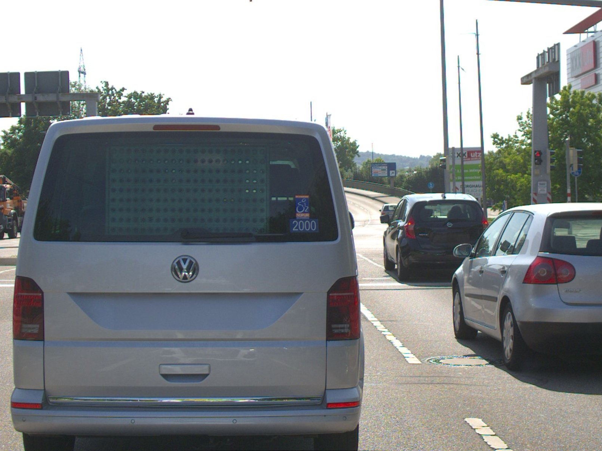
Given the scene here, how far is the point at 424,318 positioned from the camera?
16.3 metres

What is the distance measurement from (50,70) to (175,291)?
47.0 metres

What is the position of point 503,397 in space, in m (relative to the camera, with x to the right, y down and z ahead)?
(1.55, 1.31, 9.89)

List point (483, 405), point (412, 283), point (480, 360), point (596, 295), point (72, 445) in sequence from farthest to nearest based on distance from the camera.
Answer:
point (412, 283) → point (480, 360) → point (596, 295) → point (483, 405) → point (72, 445)

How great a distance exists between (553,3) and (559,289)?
55.0 feet

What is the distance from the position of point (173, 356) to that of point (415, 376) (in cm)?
505

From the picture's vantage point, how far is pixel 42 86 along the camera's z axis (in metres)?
51.9

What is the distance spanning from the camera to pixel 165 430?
6105 mm

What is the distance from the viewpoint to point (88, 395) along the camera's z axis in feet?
20.4

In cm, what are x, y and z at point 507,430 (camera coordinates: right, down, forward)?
(135, 134, 847)

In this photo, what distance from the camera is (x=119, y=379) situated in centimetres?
621

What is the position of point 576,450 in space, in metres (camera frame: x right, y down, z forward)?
(1.67, 1.35, 7.82)

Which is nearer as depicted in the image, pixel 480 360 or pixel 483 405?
pixel 483 405

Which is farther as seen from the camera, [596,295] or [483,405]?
[596,295]

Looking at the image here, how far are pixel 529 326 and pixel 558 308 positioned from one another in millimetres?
574

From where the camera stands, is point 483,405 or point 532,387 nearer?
point 483,405

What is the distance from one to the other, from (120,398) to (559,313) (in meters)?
5.13

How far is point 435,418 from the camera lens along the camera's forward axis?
8.90 metres

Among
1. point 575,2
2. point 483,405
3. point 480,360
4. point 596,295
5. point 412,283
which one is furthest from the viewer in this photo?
point 575,2

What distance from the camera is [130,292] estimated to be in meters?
6.20

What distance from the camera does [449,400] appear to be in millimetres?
9711

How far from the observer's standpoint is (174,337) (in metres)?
6.23

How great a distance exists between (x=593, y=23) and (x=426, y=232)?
272 inches
